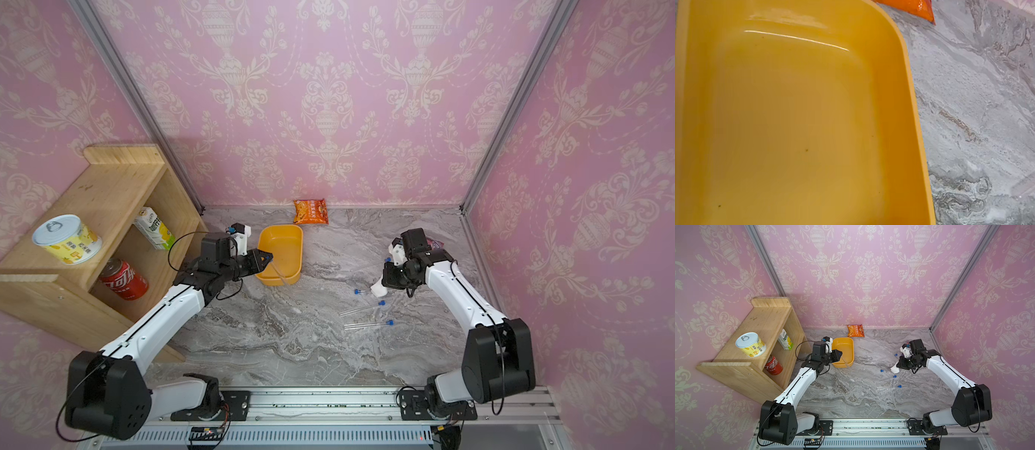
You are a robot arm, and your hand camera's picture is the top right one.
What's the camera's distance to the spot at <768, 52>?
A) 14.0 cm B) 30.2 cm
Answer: B
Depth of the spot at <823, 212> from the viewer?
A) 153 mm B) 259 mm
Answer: B
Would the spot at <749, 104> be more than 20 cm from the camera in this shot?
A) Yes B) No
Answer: A
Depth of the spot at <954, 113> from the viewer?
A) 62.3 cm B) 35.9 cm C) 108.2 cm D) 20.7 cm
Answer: B
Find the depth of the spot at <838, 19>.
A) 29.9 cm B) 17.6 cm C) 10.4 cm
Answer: A
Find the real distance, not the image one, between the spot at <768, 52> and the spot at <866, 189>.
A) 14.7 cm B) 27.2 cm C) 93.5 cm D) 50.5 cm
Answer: A
